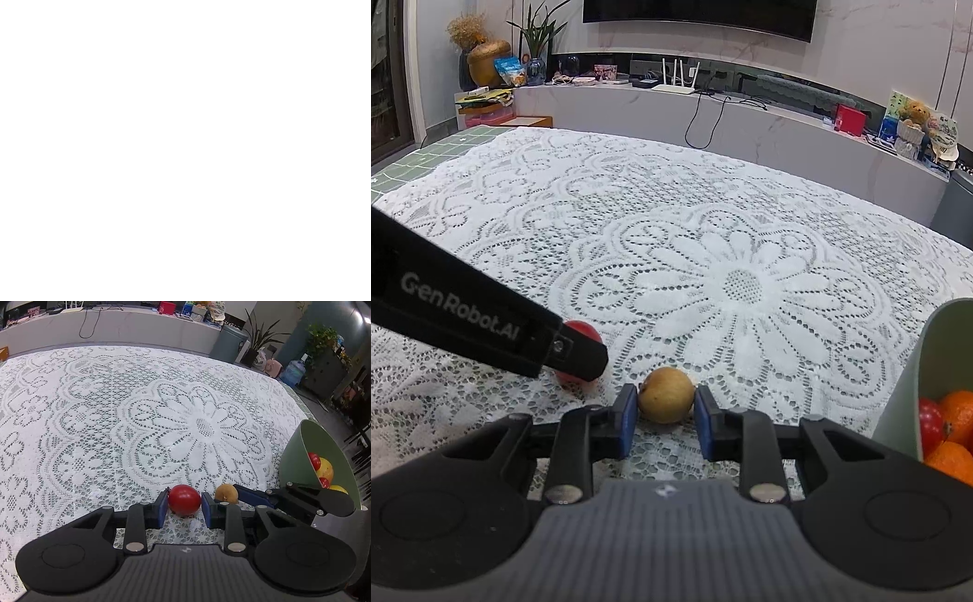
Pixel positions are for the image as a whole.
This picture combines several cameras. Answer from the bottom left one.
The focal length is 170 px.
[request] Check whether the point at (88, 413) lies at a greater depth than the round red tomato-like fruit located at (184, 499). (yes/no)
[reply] yes
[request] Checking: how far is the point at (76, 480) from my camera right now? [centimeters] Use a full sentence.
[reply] Seen from the camera, the point at (76, 480) lies at a depth of 15.3 cm.
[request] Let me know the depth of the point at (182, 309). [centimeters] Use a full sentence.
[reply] Seen from the camera, the point at (182, 309) lies at a depth of 126.6 cm.
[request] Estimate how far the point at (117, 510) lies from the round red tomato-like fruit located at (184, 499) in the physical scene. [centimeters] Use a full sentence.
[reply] A straight line from the round red tomato-like fruit located at (184, 499) to the point at (117, 510) would be 6.7 cm long.
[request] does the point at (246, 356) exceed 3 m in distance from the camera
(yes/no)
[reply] no
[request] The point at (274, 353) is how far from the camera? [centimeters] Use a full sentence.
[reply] In this image, the depth of the point at (274, 353) is roughly 193.4 cm.
